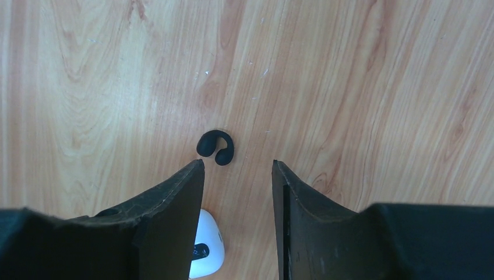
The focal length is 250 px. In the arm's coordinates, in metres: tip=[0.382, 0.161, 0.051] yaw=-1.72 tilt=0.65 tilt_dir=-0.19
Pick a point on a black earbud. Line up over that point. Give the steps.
Black earbud: pixel (206, 145)
Spot straight below the gripper: (235, 152)
Offset right in the picture ≈ -0.020 m
Offset up in the picture ≈ 0.005 m
Picture right, in the arm's axes = (cos(yaw), sin(yaw)) = (cos(-1.72), sin(-1.72)) = (-0.149, -0.989)
Picture up, in the arm's axes = (-sin(yaw), cos(yaw)) = (0.989, -0.149)
Move = offset right × picture right + offset up × picture up = -0.020 × (-0.149, -0.989) + 0.005 × (0.989, -0.149) = (0.008, 0.019) m
Target = tip + move = (0.382, 0.161) + (0.008, 0.019) = (0.390, 0.180) m
Length of the move = √(0.008² + 0.019²) = 0.021 m
Lined up to begin with (within 0.02 m)? 0.021 ≥ 0.02, so no
